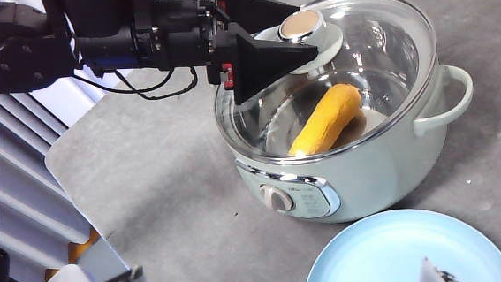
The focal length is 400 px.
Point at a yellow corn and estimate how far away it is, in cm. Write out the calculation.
Position in the image: (337, 106)
Endpoints: (312, 113), (339, 134)
Apparent size = sqrt((339 - 312)^2 + (134 - 113)^2) = 34 px
Physical size ≈ 3.9 cm
Distance = focal length * physical size / apparent size = 400 * 3.9 / 34 = 45.9 cm
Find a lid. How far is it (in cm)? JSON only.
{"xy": [384, 57], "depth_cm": 46.9}
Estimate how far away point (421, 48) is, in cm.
38.7
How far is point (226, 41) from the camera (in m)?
0.33
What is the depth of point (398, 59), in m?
0.45
